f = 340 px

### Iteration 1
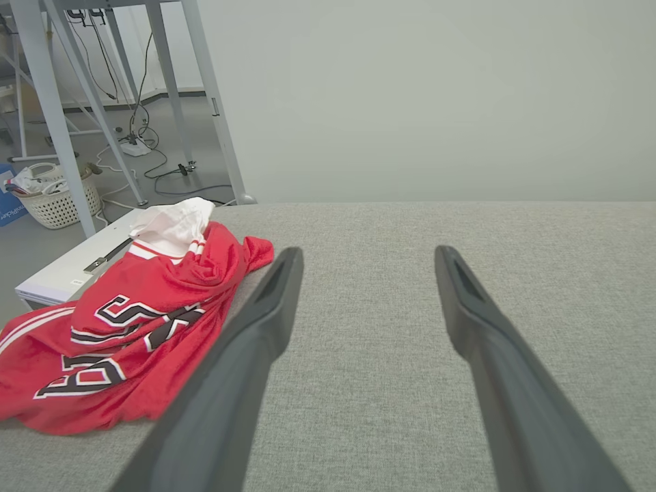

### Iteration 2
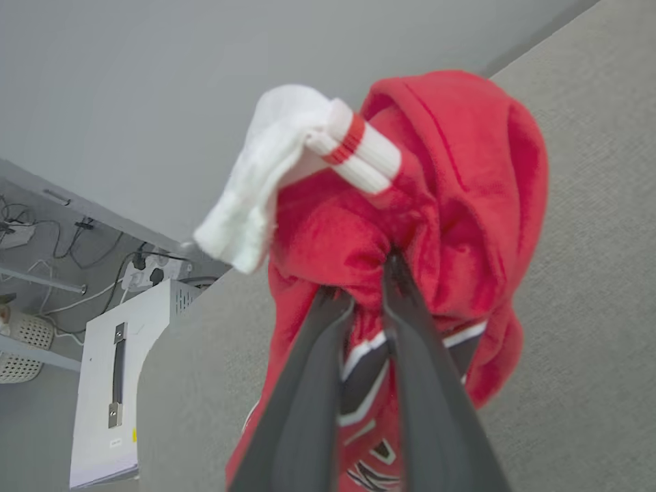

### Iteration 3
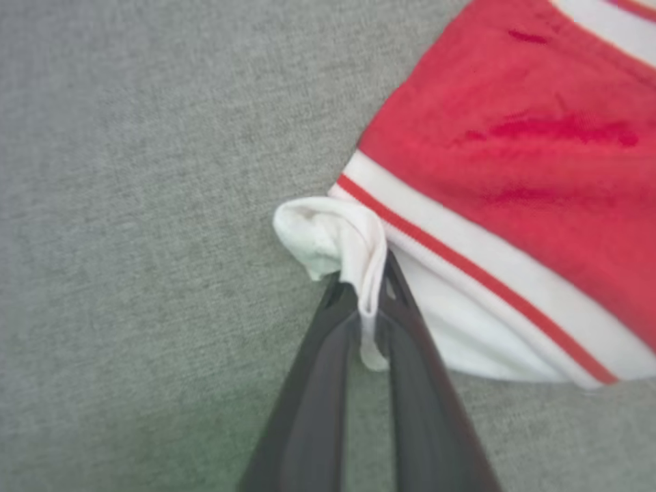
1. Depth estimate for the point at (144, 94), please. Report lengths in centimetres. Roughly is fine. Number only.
10
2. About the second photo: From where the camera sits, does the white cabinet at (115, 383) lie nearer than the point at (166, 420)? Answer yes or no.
No
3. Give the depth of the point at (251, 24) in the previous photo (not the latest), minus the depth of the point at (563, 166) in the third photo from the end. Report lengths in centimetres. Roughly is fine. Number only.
-21
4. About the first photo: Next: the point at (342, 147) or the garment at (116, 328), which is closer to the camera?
garment at (116, 328)
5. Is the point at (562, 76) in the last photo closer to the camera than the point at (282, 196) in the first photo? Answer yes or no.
Yes
